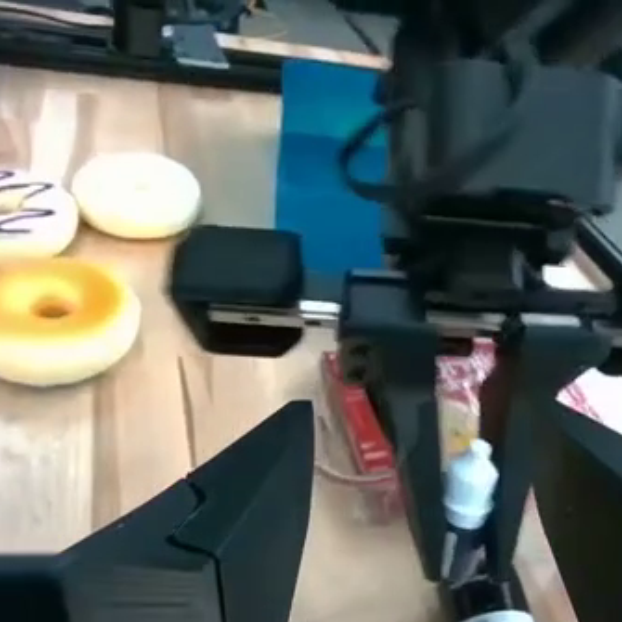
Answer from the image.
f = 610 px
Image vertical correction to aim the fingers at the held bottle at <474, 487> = down
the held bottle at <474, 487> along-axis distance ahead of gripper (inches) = 2.1
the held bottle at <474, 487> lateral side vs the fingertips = right
